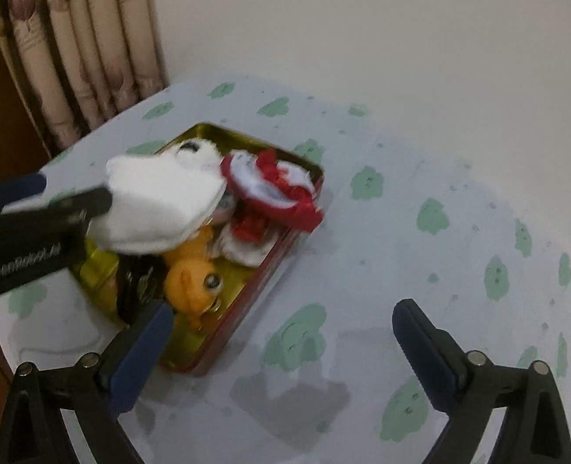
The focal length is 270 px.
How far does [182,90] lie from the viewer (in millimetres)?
471

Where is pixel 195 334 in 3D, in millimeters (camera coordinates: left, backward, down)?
(78, -214, 89)

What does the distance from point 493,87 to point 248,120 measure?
1.301ft

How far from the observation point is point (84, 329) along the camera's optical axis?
19.7 cm

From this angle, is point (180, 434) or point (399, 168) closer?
point (180, 434)

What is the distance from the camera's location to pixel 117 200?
0.162 meters

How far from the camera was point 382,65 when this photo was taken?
0.361 metres

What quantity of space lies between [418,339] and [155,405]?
0.215 meters

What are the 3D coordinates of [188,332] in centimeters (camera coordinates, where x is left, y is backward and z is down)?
(8.4, -21.4, 8.8)

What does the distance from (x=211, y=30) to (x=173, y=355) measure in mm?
644

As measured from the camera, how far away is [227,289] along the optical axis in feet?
0.812

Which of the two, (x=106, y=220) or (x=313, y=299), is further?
(x=313, y=299)

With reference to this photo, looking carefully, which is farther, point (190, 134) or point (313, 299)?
point (190, 134)

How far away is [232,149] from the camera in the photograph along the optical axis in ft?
1.069

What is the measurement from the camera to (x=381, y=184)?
0.344 meters

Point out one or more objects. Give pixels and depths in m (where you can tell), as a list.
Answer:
- white star-shaped pillow (158, 199): 0.173 m
- gold tin tray (272, 265)
- orange plush (193, 278): 0.191 m
- red-and-white frilly cloth (272, 181)

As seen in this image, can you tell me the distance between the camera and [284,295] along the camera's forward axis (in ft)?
0.823

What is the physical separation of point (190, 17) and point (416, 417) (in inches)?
32.73
